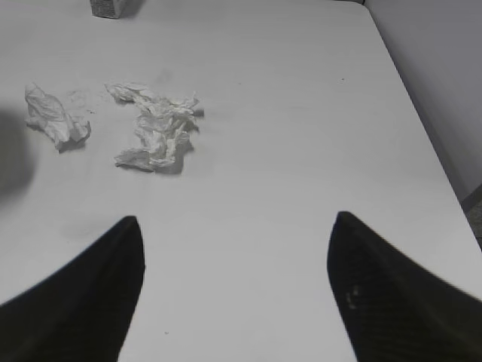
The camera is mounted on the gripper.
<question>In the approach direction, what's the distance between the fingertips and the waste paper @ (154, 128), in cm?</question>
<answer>Roughly 27.7 centimeters ahead of the tips.</answer>
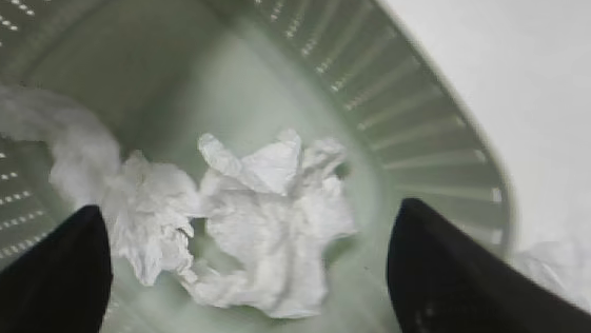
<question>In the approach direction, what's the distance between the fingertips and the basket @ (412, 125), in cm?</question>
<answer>Roughly 13.1 centimeters ahead of the tips.</answer>
